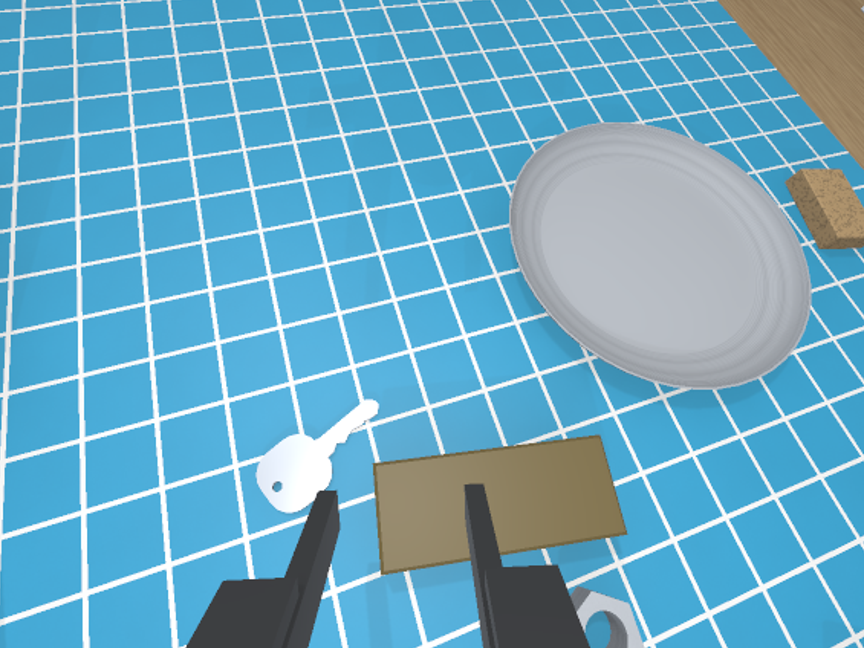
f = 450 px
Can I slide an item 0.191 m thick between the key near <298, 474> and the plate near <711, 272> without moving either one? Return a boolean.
false

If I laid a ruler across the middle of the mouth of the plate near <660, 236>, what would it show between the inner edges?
0.167 m

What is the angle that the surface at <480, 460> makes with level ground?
2 deg

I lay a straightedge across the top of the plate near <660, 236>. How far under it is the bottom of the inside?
0.012 m

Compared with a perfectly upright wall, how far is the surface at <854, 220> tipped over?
90 deg

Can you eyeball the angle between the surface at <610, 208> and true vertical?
90 deg

